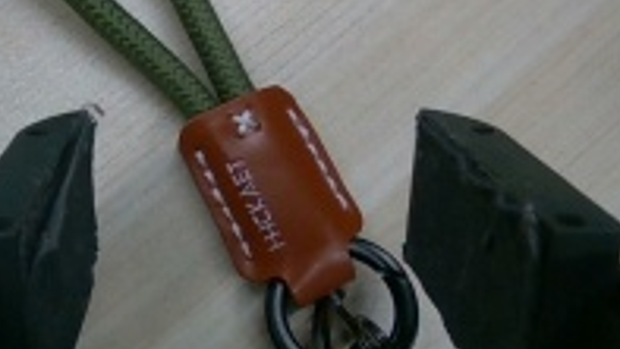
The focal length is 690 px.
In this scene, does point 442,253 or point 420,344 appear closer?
point 442,253

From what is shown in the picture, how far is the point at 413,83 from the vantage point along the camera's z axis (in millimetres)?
153

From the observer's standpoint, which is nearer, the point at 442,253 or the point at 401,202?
the point at 442,253

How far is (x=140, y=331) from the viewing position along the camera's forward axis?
0.418 ft

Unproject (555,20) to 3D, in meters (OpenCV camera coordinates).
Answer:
(0.056, -0.036, 0.167)

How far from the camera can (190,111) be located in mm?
132

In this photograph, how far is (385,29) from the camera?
0.503ft

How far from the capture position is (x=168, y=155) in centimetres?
13.4

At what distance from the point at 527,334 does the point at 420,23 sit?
9.4 centimetres

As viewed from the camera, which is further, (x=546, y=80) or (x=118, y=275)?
(x=546, y=80)

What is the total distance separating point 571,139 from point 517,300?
0.095 metres

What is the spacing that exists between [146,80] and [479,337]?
0.082 metres

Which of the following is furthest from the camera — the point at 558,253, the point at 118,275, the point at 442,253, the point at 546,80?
the point at 546,80

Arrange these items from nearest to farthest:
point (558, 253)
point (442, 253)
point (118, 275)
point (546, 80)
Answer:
point (558, 253) → point (442, 253) → point (118, 275) → point (546, 80)

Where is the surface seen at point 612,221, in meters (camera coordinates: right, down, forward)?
(0.029, 0.004, 0.074)

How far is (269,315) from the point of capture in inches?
4.97

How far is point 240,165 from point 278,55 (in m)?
0.031

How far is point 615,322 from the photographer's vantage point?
75 millimetres

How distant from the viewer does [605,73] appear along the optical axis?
6.62 inches

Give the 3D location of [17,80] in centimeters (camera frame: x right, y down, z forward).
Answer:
(-5.8, -1.8, 12.7)

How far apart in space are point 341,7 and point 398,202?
0.044m

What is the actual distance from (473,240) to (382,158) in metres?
0.063

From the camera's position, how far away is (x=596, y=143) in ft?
0.538
